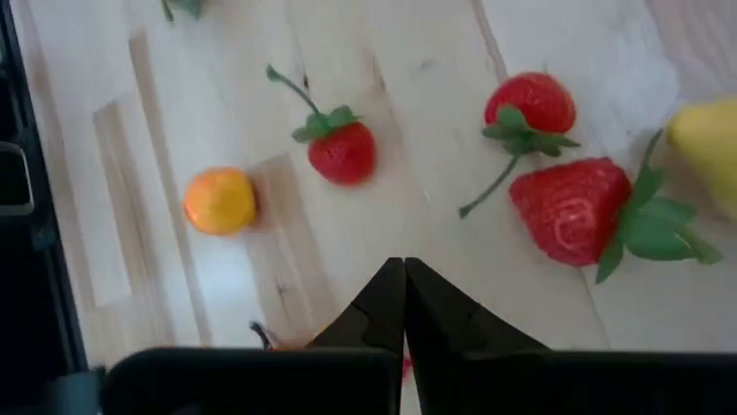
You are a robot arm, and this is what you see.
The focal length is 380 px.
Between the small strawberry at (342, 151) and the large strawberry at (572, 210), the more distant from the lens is the small strawberry.
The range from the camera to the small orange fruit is sixteen centimetres.
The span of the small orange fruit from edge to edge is three centimetres.
